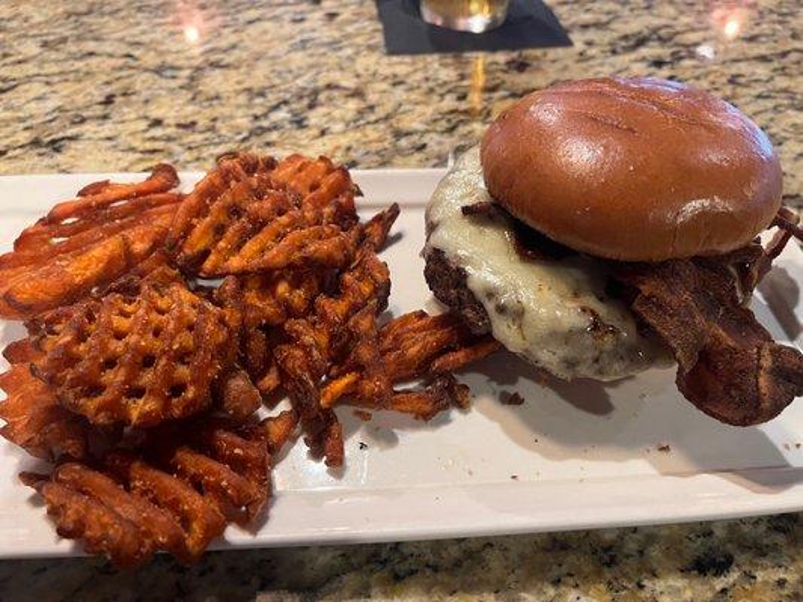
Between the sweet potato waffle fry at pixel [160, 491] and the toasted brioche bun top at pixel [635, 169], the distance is 7.1 inches.
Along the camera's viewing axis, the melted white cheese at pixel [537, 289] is 15.0 inches out.
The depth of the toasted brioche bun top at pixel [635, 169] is 14.3 inches.
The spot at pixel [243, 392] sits 14.3 inches from the camera.
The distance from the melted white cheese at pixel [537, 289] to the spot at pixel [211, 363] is 4.4 inches.
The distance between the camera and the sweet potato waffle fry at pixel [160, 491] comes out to 13.6 inches.
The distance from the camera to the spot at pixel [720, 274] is 15.2 inches.
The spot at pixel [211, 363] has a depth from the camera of 14.1 inches.
